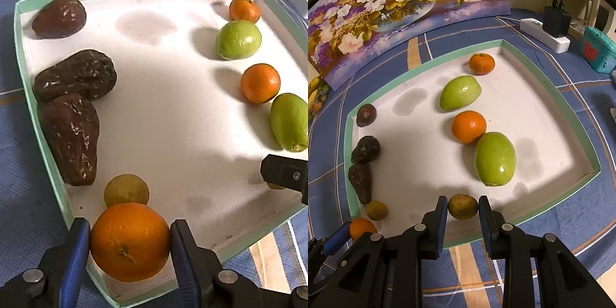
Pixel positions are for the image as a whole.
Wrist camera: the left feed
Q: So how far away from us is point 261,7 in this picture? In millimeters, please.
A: I'd say 285 millimeters.
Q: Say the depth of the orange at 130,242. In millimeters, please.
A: The camera is 109 millimeters from the orange at 130,242.
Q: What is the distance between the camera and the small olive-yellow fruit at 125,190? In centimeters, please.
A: The camera is 15 centimeters from the small olive-yellow fruit at 125,190.
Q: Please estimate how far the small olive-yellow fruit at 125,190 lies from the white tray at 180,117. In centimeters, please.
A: About 8 centimeters, straight-line.
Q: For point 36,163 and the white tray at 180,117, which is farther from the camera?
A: The white tray at 180,117 is farther.
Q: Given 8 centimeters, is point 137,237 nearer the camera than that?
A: No.
